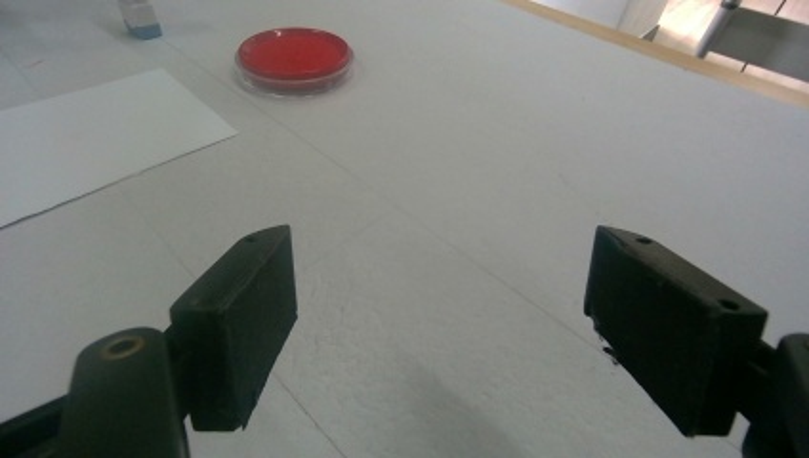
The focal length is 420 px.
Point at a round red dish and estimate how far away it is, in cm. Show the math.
Pixel: (292, 60)
Endpoints: (237, 60), (352, 60)
Span in pixels = 352 − 237 = 115 px
Physical span ≈ 7.5 cm
Depth = focal length × physical span / span in pixels = 420 × 7.5 / 115 = 27.4 cm
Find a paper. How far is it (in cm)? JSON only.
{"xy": [82, 138], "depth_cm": 22.5}
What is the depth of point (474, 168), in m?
0.230
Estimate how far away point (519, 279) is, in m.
0.180
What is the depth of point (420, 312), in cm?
16.5
